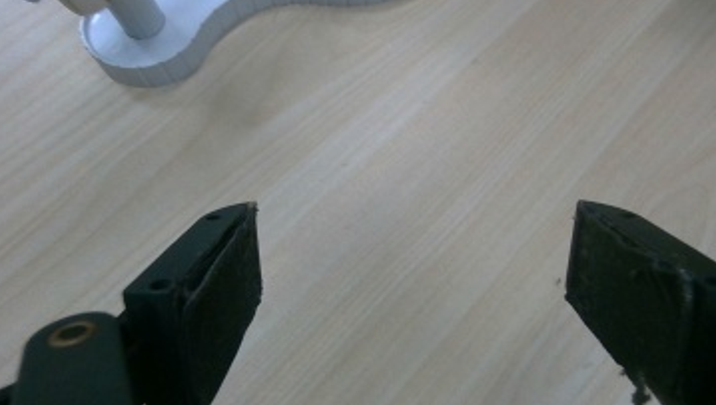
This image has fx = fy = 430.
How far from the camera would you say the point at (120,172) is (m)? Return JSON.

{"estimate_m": 0.205}

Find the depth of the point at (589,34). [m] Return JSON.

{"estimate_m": 0.235}

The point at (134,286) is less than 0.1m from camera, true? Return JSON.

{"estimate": true}

